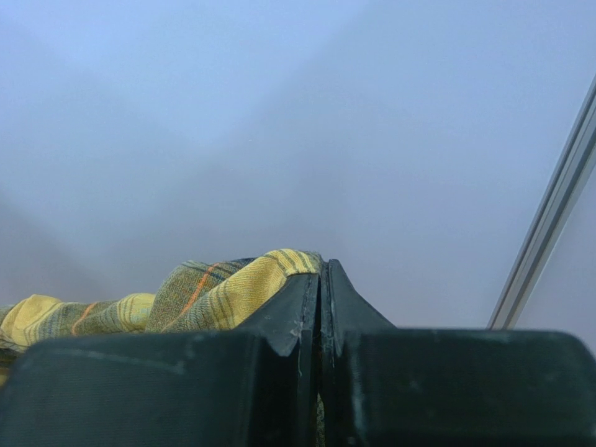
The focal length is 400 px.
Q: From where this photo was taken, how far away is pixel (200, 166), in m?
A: Around 0.609 meters
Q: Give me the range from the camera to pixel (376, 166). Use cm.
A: Around 56.1 centimeters
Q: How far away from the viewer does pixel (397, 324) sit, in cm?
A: Around 72.6 centimeters
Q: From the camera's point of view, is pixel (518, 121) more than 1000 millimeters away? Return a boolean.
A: False
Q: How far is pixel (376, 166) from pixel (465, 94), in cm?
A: Around 14.8 centimeters
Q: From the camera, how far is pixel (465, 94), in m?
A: Around 0.491 meters
